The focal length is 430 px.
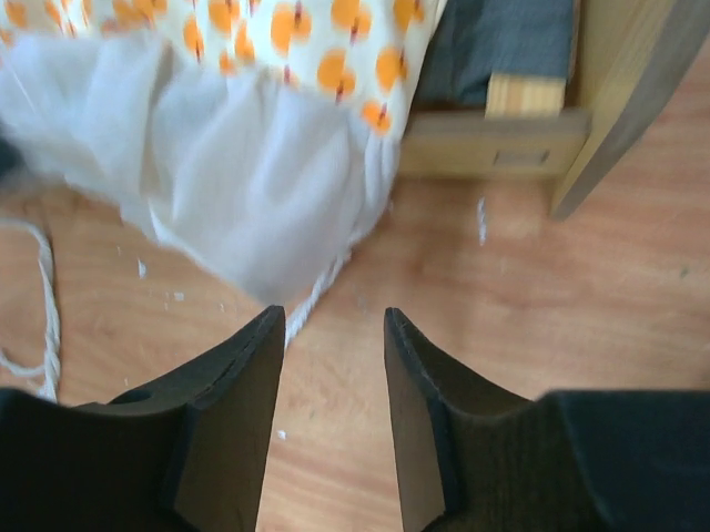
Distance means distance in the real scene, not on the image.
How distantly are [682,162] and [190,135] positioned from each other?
25.5 cm

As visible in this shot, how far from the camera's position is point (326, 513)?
0.268 m

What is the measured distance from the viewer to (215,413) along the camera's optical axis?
75 mm

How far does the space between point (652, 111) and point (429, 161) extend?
0.099 m

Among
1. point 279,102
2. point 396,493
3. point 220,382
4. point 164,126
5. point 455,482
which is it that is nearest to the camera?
point 455,482

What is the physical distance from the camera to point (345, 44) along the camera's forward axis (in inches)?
6.15

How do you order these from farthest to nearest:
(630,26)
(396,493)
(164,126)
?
(396,493), (164,126), (630,26)

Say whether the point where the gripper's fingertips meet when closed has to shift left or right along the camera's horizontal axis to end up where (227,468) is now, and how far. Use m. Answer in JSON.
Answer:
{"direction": "left", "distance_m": 0.017}

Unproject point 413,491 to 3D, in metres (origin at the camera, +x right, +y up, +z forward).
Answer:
(0.012, -0.046, 0.086)

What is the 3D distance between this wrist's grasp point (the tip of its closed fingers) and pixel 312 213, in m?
0.045

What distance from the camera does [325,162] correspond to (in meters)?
0.169

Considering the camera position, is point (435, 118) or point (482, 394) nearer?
point (482, 394)

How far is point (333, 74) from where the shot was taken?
0.530 ft

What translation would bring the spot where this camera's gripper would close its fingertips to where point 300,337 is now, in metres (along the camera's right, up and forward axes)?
(-0.028, -0.030, 0.137)

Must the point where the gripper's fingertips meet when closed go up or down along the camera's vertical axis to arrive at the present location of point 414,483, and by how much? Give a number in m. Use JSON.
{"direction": "down", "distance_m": 0.024}

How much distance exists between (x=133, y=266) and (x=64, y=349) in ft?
0.304

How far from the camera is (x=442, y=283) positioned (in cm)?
26.3

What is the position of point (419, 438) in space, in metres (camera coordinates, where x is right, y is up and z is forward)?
(0.012, -0.032, 0.077)

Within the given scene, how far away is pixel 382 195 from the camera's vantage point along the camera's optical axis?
0.608 ft

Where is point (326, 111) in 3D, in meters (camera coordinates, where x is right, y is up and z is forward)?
(-0.010, 0.059, 0.167)

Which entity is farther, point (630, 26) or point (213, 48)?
point (213, 48)

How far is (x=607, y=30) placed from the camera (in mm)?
140

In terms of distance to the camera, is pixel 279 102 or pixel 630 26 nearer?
pixel 630 26

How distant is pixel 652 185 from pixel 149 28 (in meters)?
0.269

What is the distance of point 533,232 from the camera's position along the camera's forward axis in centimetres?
25.0

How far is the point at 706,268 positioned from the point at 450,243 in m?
0.132

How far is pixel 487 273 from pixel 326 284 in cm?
10.1
